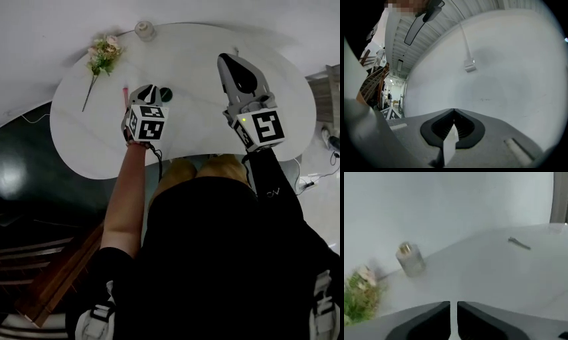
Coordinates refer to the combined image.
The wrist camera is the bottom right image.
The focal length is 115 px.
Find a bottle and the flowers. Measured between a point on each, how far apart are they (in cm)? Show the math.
Bottle: pixel (410, 257), depth ≈ 29.3 cm
Flowers: pixel (354, 297), depth ≈ 19.4 cm
Difference across the image ≈ 13.2 cm
Depth difference = 29.3 − 19.4 = 9.9 cm
Total distance = √(difference across the image² + depth difference²) = √(13.2² + 9.9²) = 16.5 cm
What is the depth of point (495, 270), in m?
0.285
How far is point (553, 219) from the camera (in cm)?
84.9
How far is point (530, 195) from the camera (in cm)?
57.9
